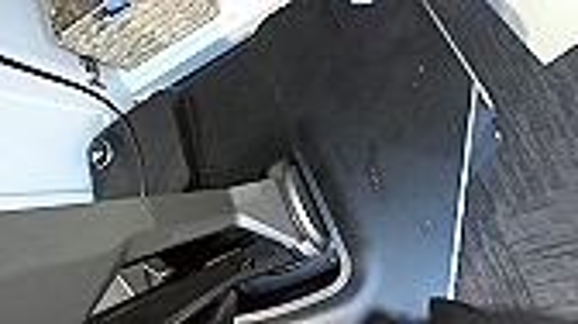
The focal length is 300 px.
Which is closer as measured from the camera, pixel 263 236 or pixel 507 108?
pixel 263 236

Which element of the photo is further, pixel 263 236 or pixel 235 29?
pixel 235 29

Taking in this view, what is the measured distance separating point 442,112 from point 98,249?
383 millimetres

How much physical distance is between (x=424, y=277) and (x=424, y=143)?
16.1 centimetres

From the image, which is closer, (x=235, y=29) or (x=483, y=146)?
(x=483, y=146)

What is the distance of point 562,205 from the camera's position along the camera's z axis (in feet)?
1.829

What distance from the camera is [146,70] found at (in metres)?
0.800

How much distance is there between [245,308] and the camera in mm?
432

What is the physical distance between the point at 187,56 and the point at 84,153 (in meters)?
0.338

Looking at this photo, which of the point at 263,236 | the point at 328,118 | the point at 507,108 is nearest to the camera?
the point at 263,236

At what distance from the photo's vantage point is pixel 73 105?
26.09 inches

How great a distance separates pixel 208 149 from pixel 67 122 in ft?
1.133

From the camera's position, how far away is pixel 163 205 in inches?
7.51

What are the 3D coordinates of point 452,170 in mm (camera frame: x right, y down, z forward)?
(205, 7, 359)

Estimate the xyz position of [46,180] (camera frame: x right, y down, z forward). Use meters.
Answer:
(-0.436, 0.030, 0.556)

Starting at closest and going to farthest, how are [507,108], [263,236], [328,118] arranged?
[263,236], [328,118], [507,108]

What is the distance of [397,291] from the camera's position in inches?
14.15

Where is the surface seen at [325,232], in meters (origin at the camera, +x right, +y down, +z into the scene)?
(0.054, 0.083, 0.369)

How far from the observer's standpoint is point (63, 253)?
127 millimetres

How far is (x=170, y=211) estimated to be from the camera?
0.635 feet

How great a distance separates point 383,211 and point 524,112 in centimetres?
43.0

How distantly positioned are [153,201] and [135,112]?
46.2 cm

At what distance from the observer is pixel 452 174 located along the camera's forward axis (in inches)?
14.11
